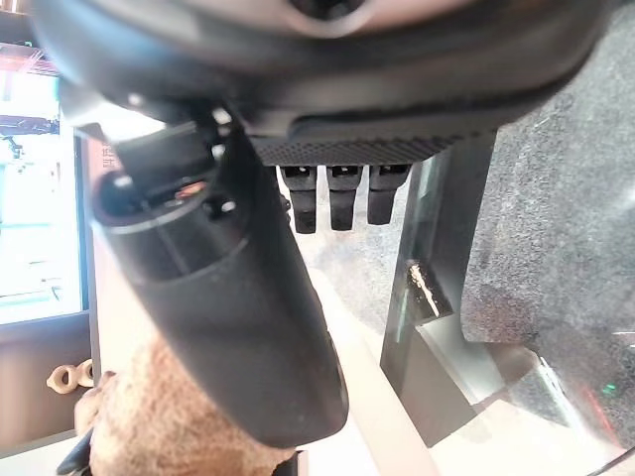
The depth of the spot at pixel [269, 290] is 0.074 m.
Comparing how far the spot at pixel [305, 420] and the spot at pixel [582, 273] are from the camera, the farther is the spot at pixel [582, 273].
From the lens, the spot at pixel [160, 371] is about 0.119 m away.
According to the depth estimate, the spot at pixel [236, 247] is 0.063 m from the camera.
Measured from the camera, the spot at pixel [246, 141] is 0.060 m away.
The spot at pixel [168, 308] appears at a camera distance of 0.068 m.
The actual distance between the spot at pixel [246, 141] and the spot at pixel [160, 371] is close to 0.103 m.
